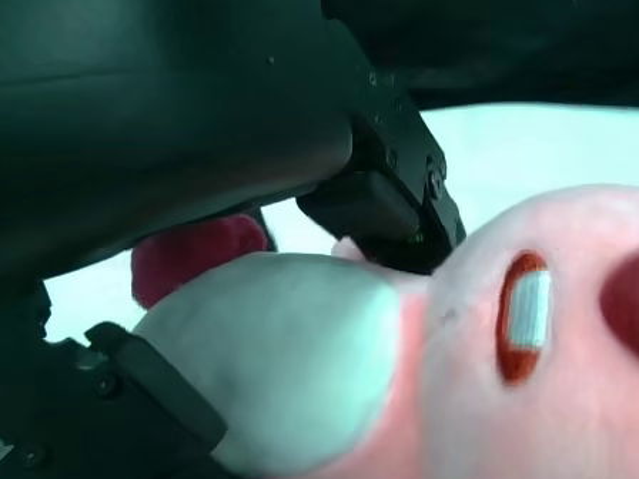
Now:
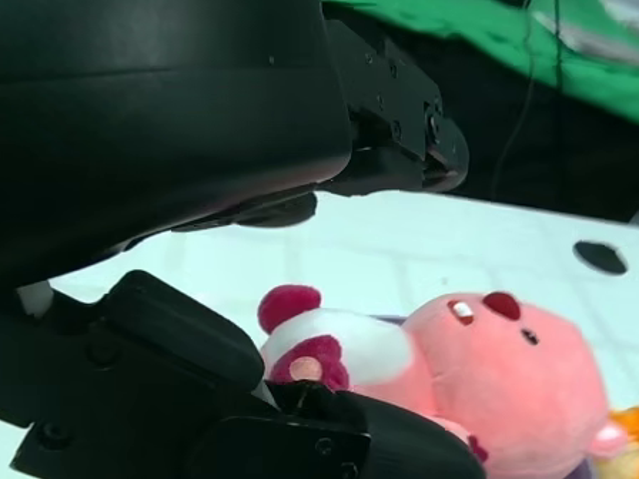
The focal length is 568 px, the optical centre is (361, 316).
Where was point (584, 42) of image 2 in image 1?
out of view
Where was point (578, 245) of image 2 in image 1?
out of view
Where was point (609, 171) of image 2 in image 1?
out of view
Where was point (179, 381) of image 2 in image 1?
on the gripper
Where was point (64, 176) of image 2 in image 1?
on the gripper
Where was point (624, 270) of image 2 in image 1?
out of view
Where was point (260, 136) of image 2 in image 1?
on the gripper
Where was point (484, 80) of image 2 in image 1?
out of view
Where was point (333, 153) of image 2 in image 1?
on the gripper
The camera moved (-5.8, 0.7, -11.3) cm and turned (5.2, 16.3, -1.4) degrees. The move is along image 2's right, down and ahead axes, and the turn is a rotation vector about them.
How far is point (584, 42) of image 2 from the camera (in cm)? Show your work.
Same point in image 1: out of view, so can't triangulate
Estimated depth ≈ 89.4 cm
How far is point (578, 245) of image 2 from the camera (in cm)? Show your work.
Same point in image 1: out of view, so can't triangulate
Estimated depth ≈ 59.0 cm
